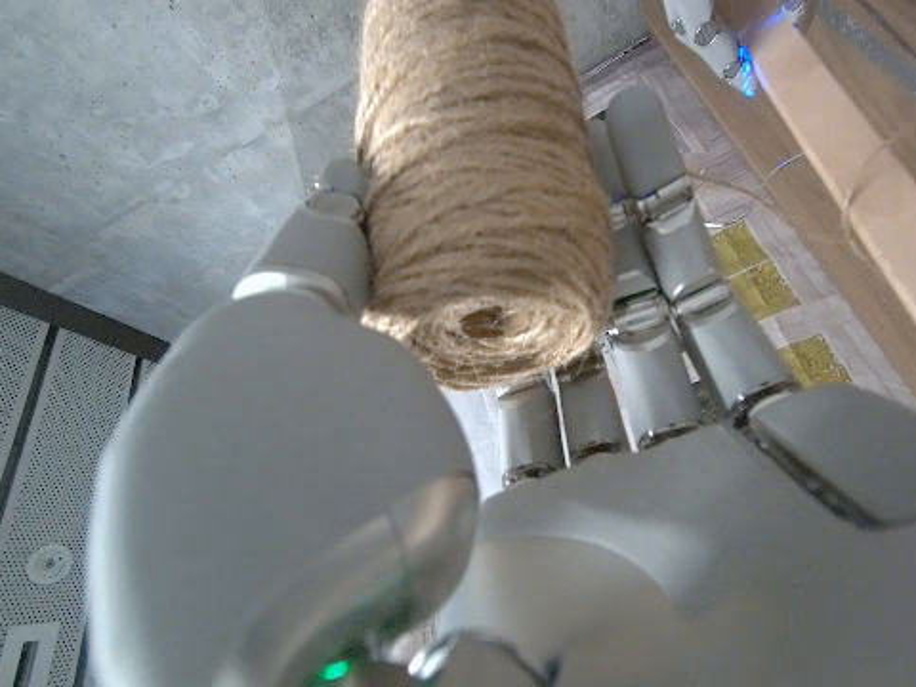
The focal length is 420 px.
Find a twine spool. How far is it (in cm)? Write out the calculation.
Location: (485, 203)
Edge pixels: (368, 197), (599, 185)
Size in the image = √((599 − 368)² + (197 − 185)²) = 231 px
Actual size ≈ 5.1 cm
Depth = focal length × actual size ÷ size in the image = 420 × 5.1 ÷ 231 = 9.3 cm
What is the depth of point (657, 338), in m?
0.109
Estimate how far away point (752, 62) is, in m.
0.292
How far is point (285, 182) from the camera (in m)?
0.997
